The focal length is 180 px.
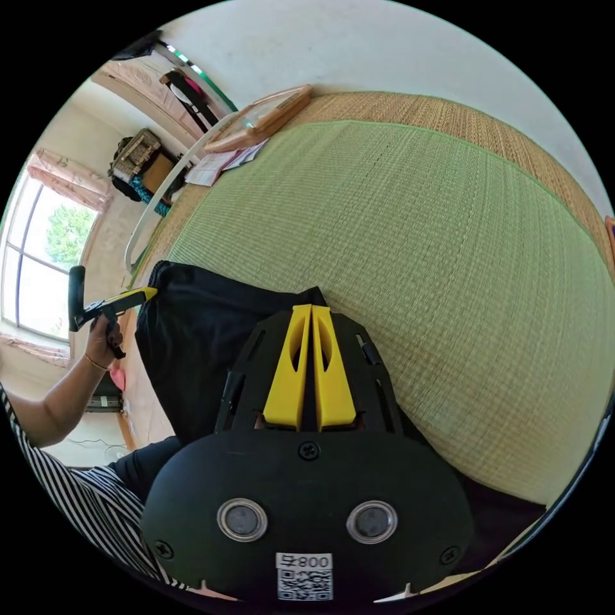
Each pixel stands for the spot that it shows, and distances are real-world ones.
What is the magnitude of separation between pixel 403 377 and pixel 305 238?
235 mm

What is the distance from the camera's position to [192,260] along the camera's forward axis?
392 mm

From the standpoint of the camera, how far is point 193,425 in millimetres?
239

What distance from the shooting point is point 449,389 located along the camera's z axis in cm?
15.5

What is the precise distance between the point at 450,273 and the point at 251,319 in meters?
0.27

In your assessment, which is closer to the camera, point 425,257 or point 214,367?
point 425,257

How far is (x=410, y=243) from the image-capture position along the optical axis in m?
0.20

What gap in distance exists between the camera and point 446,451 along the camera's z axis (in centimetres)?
13.7

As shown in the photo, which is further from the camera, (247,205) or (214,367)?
(247,205)

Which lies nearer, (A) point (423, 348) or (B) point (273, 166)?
(A) point (423, 348)

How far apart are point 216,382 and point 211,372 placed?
2.0 centimetres

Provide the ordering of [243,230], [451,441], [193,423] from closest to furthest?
[451,441] → [193,423] → [243,230]

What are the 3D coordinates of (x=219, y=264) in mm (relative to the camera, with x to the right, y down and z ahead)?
(-187, -103, 339)

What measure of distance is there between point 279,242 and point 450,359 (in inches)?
11.65

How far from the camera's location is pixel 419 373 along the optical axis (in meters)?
0.17

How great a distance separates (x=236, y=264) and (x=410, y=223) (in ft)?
0.99

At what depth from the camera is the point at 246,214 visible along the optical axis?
341mm

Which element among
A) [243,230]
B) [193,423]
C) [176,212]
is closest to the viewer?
[193,423]

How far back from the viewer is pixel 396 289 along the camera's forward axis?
0.663ft

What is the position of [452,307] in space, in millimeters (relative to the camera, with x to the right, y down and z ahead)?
(165, -8, 171)

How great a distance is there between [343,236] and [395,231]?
74 mm

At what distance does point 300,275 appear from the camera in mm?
257

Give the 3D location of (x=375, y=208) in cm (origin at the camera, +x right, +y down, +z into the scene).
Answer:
(9.6, -15.6, 22.9)
